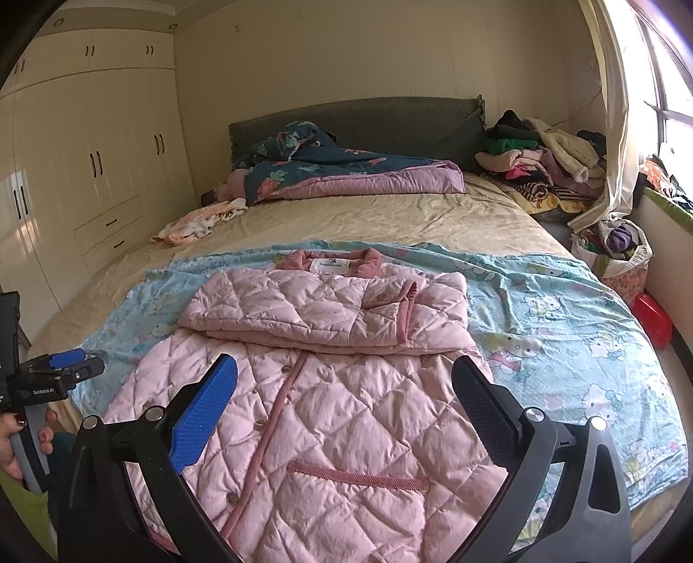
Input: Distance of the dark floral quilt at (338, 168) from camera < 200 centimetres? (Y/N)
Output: Y
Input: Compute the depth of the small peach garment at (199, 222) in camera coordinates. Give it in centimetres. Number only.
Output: 114.5
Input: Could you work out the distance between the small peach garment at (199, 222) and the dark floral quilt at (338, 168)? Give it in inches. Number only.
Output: 30.4
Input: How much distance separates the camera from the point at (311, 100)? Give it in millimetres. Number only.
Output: 1903
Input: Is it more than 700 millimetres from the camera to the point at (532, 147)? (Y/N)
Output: Y
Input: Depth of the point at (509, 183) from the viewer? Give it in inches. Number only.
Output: 53.3
